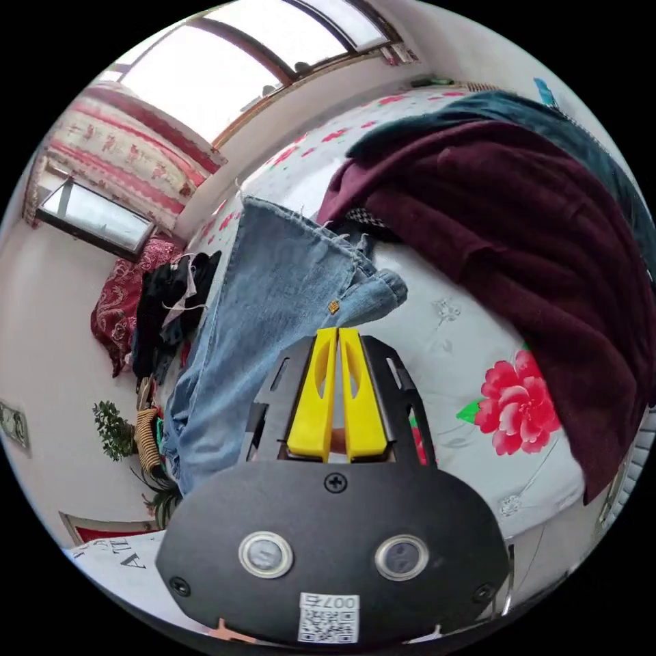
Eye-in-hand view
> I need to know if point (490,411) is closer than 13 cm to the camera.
No
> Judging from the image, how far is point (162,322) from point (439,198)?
Approximately 99.3 cm.
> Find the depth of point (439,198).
It's about 21.7 cm away.
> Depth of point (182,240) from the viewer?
Its depth is about 159.8 cm.
